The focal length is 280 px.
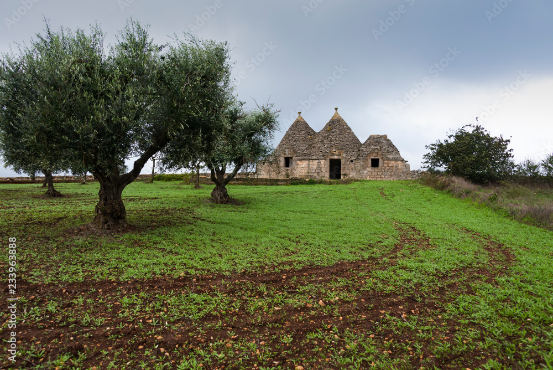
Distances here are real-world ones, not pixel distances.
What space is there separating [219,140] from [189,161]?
1.41 meters

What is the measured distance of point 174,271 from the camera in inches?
262

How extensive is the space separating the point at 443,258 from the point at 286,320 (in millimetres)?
5302

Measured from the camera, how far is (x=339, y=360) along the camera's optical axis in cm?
388

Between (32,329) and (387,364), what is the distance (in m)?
5.33

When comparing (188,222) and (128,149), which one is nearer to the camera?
(128,149)

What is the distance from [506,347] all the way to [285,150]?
29.7 metres

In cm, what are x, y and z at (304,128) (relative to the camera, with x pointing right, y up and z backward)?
(345, 700, -3453)

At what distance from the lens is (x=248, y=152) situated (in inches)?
648

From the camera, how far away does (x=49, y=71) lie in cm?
746

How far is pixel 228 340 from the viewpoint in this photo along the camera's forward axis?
168 inches

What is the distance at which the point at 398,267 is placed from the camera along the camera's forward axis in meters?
7.13

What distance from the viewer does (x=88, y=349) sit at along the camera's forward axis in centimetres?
395

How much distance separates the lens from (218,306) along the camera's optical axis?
5.24 meters

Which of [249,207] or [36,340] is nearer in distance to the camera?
[36,340]

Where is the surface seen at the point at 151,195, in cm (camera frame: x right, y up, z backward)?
(-862, -74, -1923)

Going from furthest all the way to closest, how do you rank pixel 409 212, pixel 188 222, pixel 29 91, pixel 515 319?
pixel 409 212
pixel 188 222
pixel 29 91
pixel 515 319

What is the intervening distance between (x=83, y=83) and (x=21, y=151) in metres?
2.70

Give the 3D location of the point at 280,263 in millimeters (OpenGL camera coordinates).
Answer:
(108, -2061, -7312)

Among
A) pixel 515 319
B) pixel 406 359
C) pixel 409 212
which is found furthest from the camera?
pixel 409 212

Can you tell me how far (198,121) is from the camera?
960cm

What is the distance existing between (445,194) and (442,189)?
1864 mm

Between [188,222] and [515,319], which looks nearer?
[515,319]
